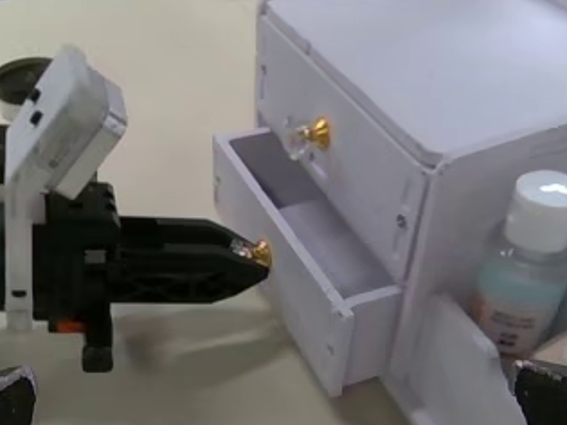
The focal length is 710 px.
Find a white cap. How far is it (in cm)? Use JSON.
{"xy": [549, 198], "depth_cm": 23.2}
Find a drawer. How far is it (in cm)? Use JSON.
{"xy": [333, 294], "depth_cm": 29.2}
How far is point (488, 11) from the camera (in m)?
0.325
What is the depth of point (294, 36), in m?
0.315
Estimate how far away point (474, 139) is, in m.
0.241
